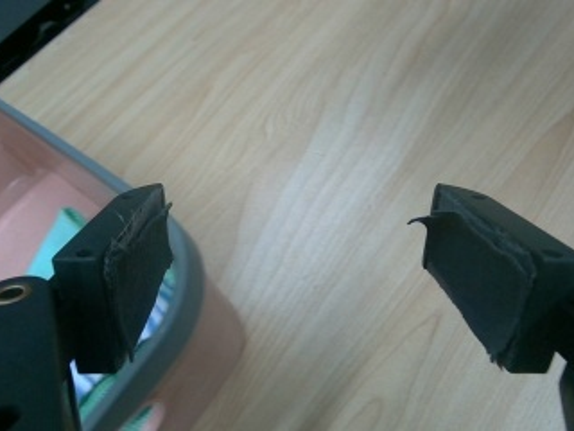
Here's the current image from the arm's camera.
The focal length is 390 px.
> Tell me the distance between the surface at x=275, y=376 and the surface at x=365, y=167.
5.2 in
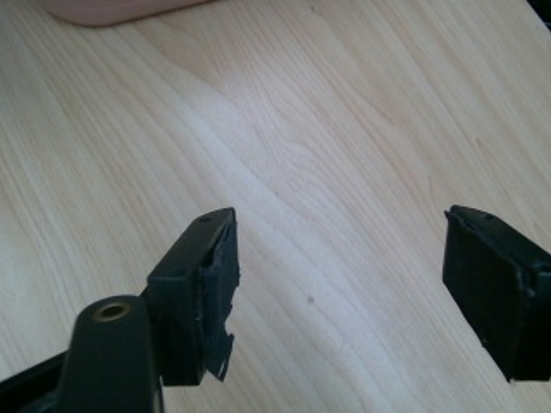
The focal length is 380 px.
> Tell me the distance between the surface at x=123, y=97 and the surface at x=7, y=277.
4.1 in
